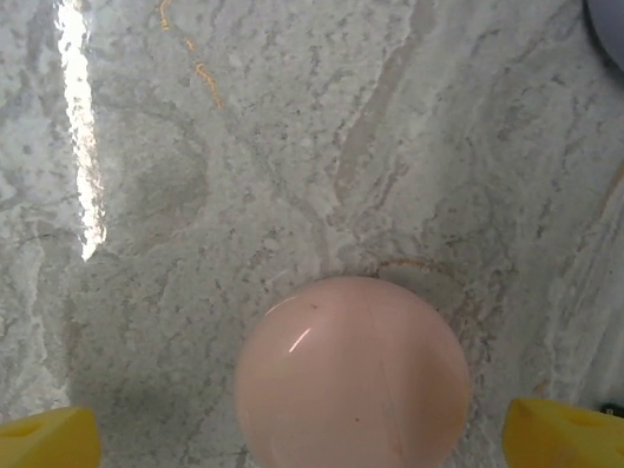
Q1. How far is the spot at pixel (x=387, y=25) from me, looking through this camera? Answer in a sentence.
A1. It's 3.7 inches away.

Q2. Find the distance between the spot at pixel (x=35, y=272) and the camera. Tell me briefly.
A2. 3.9 inches.

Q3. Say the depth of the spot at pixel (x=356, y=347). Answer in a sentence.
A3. The depth is 3.7 inches.

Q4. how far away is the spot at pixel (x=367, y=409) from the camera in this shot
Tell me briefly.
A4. Roughly 3.8 inches from the viewpoint.

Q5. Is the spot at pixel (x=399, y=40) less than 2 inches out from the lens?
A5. No

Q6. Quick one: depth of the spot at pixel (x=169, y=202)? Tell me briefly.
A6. 3.8 inches or so.

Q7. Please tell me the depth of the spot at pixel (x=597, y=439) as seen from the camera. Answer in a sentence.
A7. I'd say 2.8 inches.

